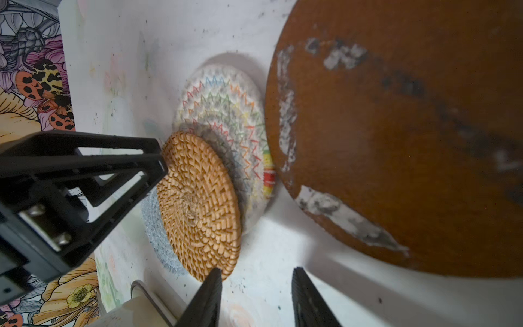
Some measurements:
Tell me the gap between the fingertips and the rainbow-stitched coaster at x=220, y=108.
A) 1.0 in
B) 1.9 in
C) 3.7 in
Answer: C
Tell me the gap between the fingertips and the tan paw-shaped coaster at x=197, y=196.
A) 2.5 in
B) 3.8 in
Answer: A
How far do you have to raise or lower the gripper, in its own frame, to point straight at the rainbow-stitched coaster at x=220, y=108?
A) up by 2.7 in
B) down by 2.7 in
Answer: A
